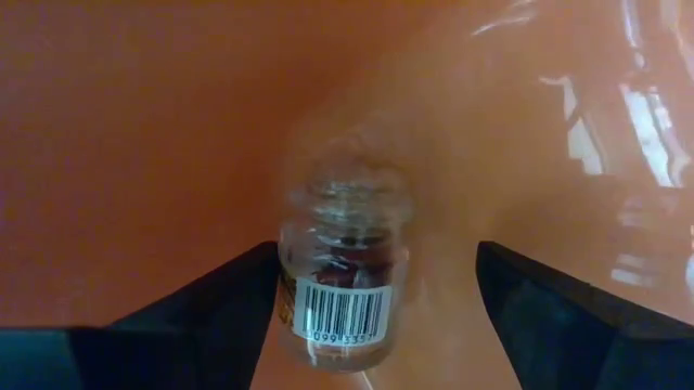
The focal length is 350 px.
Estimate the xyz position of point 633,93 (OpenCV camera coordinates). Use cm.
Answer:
(8.6, -3.2, 10.5)

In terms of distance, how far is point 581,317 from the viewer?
6.5 cm

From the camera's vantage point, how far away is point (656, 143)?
10.6cm

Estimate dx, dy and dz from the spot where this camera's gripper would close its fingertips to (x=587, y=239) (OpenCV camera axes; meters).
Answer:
(0.069, -0.005, 0.007)

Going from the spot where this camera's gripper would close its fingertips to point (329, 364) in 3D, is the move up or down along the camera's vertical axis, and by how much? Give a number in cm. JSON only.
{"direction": "down", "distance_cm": 3.0}

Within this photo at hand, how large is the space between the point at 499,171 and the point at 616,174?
0.036m

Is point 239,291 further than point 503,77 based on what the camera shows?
No

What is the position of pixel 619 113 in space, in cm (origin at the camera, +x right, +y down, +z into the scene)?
(8.3, -2.6, 10.7)

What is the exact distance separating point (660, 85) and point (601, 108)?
16 millimetres

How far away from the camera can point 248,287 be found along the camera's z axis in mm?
79

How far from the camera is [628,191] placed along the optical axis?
0.366 ft

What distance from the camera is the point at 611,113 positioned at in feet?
0.353

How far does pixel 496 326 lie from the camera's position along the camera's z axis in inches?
3.71

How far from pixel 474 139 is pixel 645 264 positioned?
7.1 cm

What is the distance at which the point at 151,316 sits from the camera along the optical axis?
60 mm

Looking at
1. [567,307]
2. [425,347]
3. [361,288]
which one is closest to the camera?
[567,307]

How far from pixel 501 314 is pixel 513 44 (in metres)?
0.080

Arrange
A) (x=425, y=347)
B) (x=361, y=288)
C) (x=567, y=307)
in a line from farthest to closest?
(x=425, y=347), (x=361, y=288), (x=567, y=307)

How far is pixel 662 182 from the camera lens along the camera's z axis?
4.27 inches

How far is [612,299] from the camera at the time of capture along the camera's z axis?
0.225 feet

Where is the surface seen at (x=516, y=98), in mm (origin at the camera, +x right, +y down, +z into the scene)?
(53, -32, 110)

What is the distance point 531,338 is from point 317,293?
2.13 inches

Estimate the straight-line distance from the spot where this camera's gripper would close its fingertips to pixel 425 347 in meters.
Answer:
0.041

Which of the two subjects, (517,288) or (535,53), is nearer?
(517,288)

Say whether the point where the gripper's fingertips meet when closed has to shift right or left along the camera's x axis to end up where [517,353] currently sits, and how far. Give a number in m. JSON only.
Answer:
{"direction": "right", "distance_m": 0.031}

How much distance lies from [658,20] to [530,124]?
44 mm
